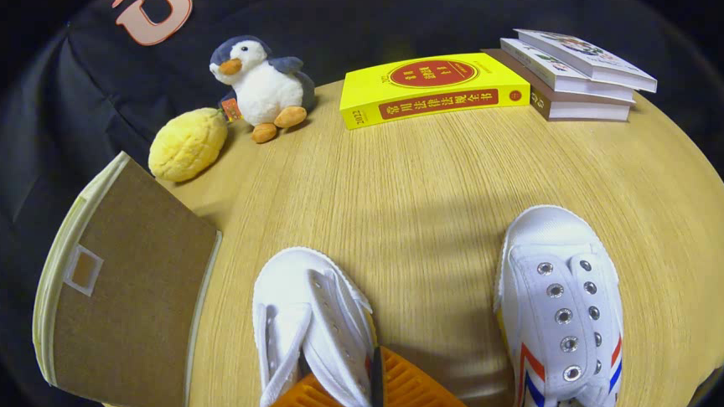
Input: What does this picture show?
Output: A pair of lace-up style shoes sits on a wood-grain table with a plush penguin, a fuzzy rounded object, several books and a brown box-like object, seen from above an orange gripper.
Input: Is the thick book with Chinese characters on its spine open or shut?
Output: Shut
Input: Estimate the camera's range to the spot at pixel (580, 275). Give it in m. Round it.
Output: 0.11
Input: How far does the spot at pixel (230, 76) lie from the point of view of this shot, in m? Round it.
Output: 0.36
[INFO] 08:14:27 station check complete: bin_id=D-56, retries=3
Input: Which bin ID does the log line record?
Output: The log line records bin ID D-56.
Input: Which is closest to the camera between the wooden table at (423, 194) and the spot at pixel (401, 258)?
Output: spot at pixel (401, 258)
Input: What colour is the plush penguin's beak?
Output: The penguin's beak is orange.
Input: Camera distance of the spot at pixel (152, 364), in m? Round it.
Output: 0.15
